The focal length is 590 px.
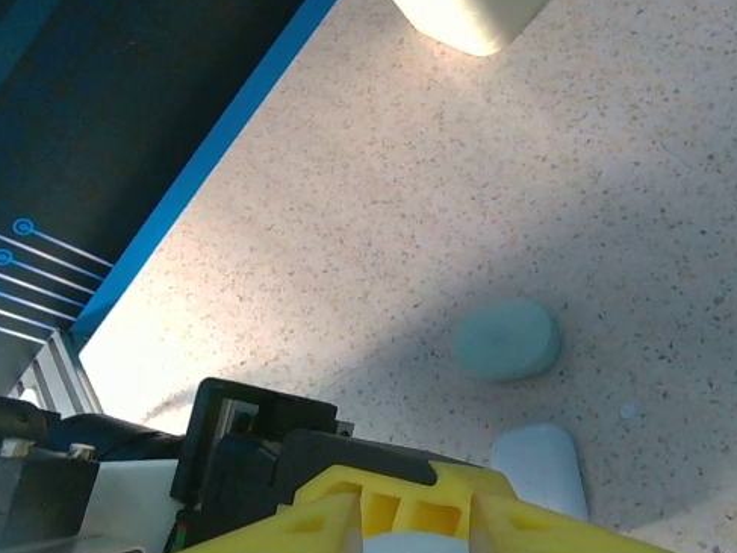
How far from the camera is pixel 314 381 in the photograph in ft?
1.371

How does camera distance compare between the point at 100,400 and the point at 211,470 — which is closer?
the point at 211,470

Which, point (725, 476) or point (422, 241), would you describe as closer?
point (725, 476)

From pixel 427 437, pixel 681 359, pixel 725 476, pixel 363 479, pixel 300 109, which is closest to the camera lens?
pixel 363 479

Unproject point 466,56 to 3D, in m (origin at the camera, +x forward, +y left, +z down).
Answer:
(0.457, -0.076, -0.168)

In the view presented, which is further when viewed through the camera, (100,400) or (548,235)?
(100,400)

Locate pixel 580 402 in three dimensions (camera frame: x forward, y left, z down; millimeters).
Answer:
(304, -112, 66)

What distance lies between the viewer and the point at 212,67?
24.87 inches

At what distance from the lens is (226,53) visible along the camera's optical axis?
63.2 cm

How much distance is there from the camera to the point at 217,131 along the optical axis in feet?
2.089

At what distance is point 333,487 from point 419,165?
0.332 metres

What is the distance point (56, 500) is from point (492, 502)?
0.287 ft

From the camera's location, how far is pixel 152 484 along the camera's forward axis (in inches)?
6.19

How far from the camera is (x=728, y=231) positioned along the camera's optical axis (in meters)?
0.294

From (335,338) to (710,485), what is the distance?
250 mm

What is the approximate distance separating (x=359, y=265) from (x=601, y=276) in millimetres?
177

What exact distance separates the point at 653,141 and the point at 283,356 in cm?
28.8

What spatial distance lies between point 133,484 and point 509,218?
28.4 centimetres

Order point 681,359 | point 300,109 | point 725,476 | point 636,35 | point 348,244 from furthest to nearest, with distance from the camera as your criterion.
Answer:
point 300,109
point 348,244
point 636,35
point 681,359
point 725,476

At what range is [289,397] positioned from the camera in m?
0.180

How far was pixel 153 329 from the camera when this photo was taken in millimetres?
556

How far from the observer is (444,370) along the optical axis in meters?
0.360

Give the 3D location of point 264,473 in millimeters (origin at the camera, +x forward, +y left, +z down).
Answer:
(146, 26, 49)
